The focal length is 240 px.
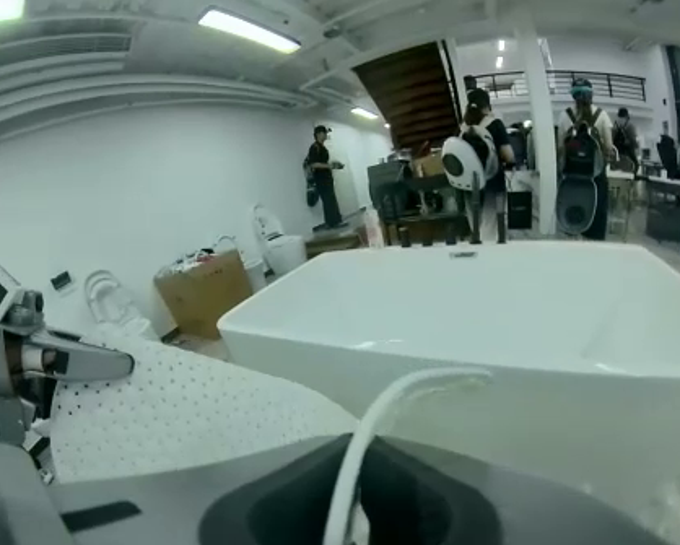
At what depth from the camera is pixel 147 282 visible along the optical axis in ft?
7.25

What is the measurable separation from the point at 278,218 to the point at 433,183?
2293 mm

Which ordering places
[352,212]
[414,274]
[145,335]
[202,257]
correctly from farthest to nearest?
[352,212]
[202,257]
[145,335]
[414,274]

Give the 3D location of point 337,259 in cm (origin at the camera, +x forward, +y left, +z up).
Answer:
(119.6, 1.2, 6.4)

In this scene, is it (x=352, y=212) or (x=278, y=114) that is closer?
(x=278, y=114)

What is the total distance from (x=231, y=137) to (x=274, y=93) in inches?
34.78

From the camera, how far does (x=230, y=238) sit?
9.416ft

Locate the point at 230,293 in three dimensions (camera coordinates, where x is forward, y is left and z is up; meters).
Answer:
(2.176, 1.009, -0.175)

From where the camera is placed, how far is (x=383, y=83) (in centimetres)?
352.8

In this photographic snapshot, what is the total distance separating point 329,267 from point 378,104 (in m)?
4.10

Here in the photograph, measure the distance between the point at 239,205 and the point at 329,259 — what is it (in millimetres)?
2532

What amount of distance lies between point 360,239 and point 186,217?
2.42 m

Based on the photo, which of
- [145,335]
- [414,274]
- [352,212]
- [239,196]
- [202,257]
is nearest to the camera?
[414,274]

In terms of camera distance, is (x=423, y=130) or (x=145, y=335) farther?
(x=423, y=130)

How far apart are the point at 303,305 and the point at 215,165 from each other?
280.3 cm

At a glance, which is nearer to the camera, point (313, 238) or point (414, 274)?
point (414, 274)

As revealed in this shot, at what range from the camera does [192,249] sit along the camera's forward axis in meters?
2.66

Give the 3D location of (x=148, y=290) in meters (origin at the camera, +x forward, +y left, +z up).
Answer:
(2.214, 1.960, -0.122)

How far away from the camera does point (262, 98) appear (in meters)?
3.26

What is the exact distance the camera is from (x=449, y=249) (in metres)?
0.93

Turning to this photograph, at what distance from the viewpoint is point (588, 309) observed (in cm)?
59.6

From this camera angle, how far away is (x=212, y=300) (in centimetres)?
201.2

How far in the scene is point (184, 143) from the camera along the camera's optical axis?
8.403ft
